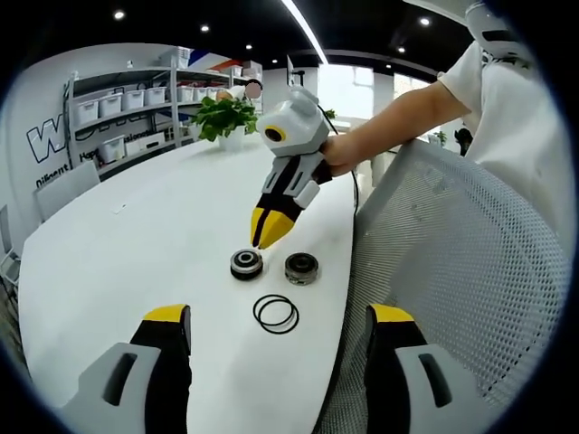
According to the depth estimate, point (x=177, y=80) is 200.0 centimeters from the camera.
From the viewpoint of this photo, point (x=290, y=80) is 173.4 centimeters away.
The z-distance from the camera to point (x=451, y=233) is 13.9 centimeters.
